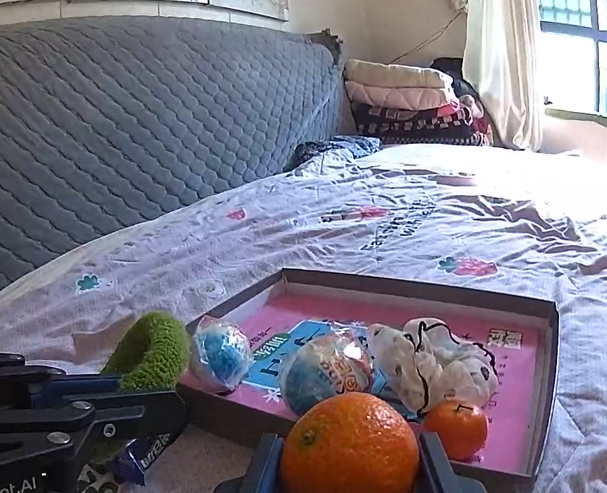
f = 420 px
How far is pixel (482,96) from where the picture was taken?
2342 millimetres.
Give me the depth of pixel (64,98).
780 millimetres.
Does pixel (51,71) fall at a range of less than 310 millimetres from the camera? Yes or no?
No.
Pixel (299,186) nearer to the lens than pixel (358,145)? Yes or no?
Yes.
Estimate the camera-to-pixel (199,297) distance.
483 millimetres.
